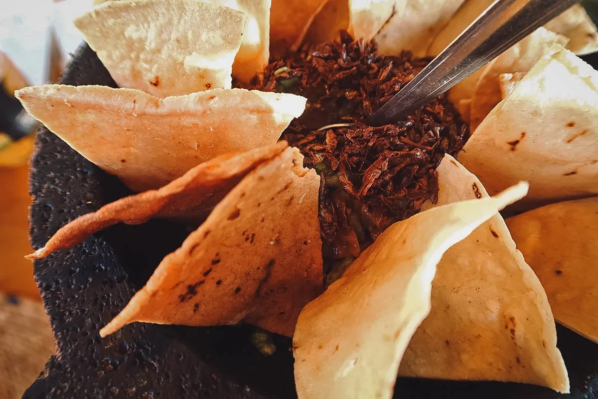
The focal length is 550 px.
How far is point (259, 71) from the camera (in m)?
0.212
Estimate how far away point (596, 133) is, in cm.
16.3
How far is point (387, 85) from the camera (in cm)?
20.4
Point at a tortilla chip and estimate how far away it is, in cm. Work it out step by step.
Location: (158, 125)
Opposite edges: (26, 108), (287, 125)
Size in the image = √((287 - 26)² + (125 - 108)²) = 262 px
Physical size ≈ 7.5 cm
Depth = focal length × physical size / size in the image = 550 × 7.5 / 262 = 15.7 cm
